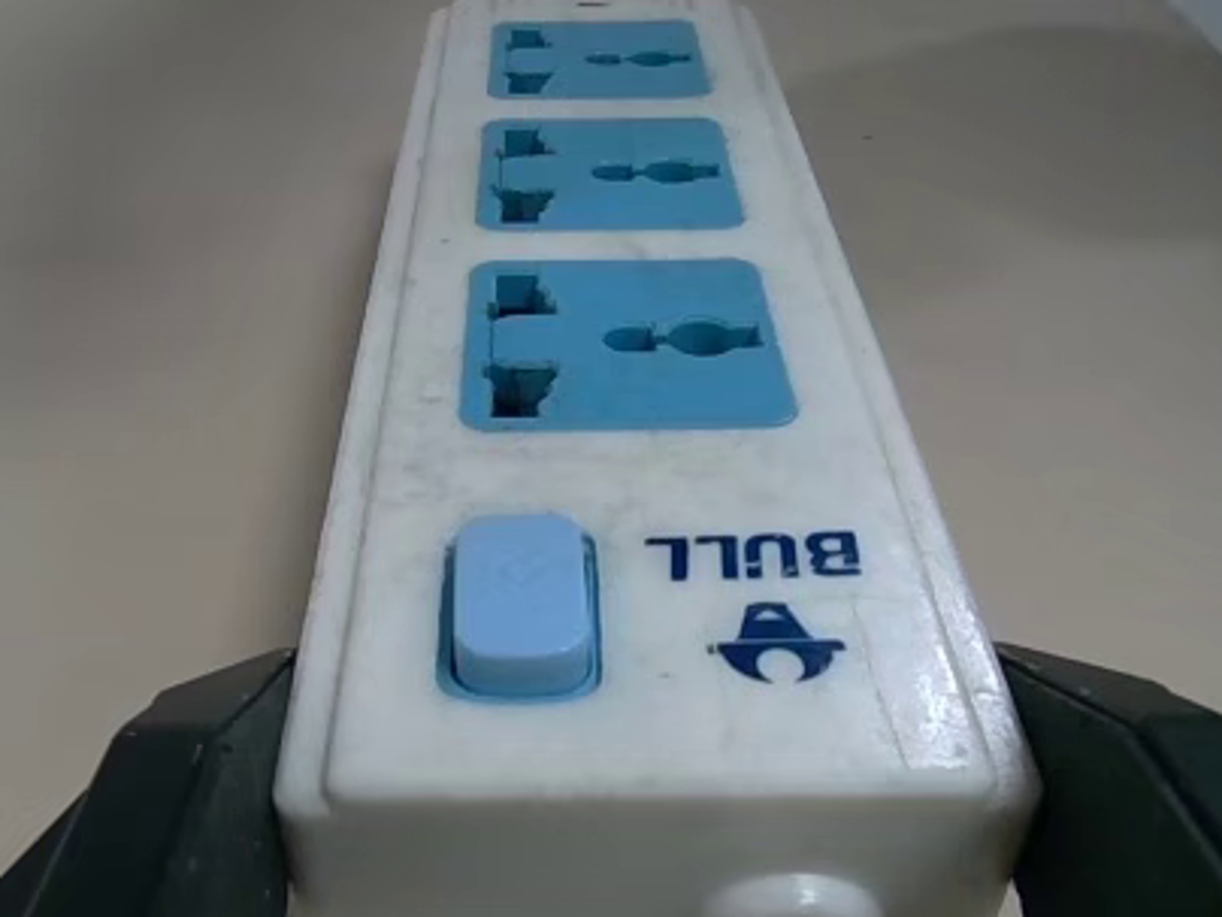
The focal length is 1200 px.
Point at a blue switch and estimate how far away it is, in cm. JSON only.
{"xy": [524, 603], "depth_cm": 9.1}
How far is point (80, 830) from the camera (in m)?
0.07
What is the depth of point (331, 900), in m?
0.09
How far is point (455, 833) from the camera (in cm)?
8.6
